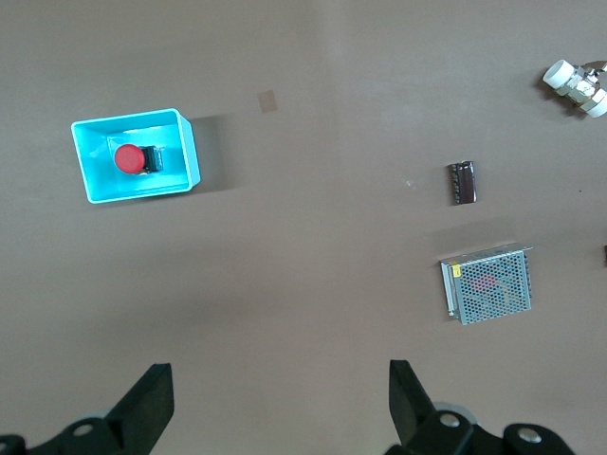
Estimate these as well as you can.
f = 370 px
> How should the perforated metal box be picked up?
Grip it firmly by its solid outer edges and avoid pressing on the perforated panel.
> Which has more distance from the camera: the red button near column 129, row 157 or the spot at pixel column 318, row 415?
spot at pixel column 318, row 415
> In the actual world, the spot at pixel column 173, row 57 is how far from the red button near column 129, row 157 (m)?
0.170
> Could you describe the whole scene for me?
Several objects are spread out on a plain greyish-brown surface, including a bright blue tray holding a red-topped button, a small dark cylinder, a perforated metal box and a metal fitting with white ends. Two black gripper fingers reach in from the bottom edge.
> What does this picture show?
It shows a gripper's view of a blue tray and a few electrical or mechanical parts lying on a plain surface.
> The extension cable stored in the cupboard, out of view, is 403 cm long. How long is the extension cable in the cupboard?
The extension cable is 403 cm long.
